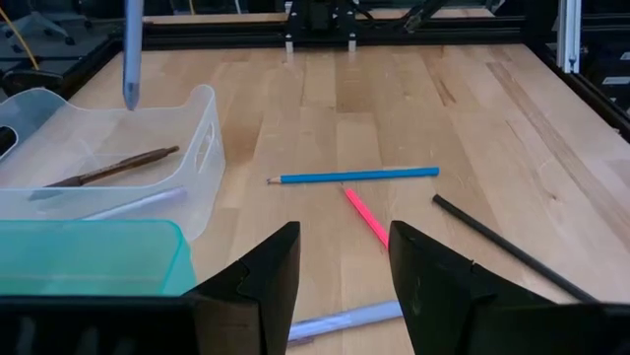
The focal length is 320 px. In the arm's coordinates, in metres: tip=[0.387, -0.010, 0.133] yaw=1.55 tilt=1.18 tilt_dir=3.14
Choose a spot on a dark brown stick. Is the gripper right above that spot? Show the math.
Dark brown stick: at (112, 169)
Going straight down, the gripper lands: below the picture
Error right in the picture ≈ -0.229 m
Error up in the picture ≈ 0.182 m
Picture right, in the arm's axes = (cos(yaw), sin(yaw)) = (cos(1.55), sin(1.55)) = (0.021, 1.000)
Picture up, in the arm's axes = (-sin(yaw), cos(yaw)) = (-1.000, 0.021)
Move = error right × picture right + error up × picture up = -0.229 × (0.021, 1.000) + 0.182 × (-1.000, 0.021) = (-0.187, -0.225) m
Goal = tip + move = (0.387, -0.010) + (-0.187, -0.225) = (0.200, -0.235) m
Distance to move = √((-0.187)² + (-0.225)²) = 0.293 m
Lined up (within 0.02 m)? 0.293 ≥ 0.02, so no
